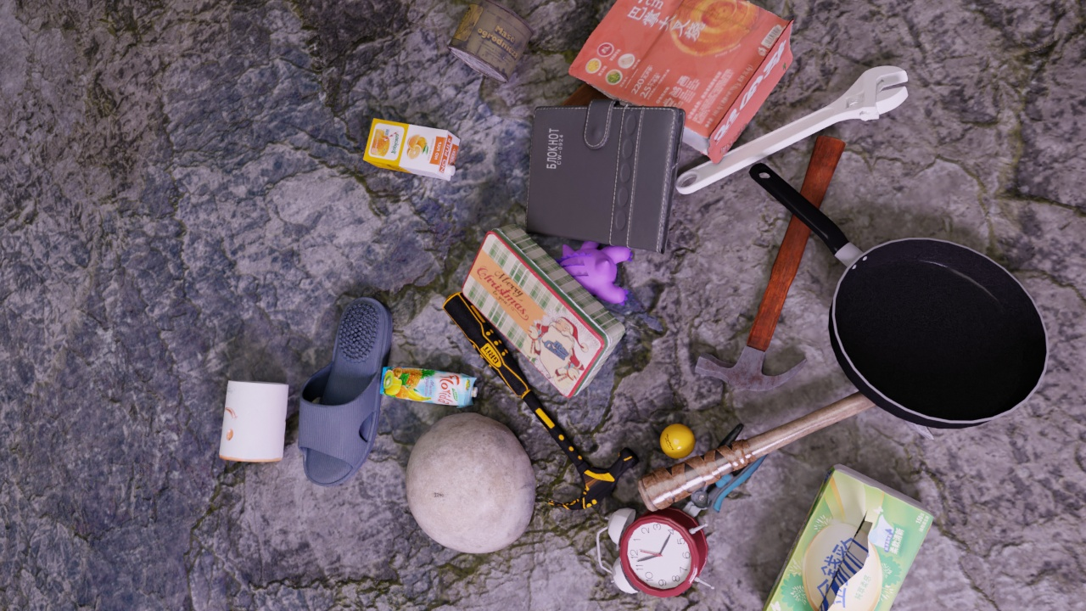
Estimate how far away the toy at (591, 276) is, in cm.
94.4
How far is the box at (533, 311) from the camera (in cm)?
94.1
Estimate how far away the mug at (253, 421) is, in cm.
107.3
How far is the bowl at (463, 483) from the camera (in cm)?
95.1
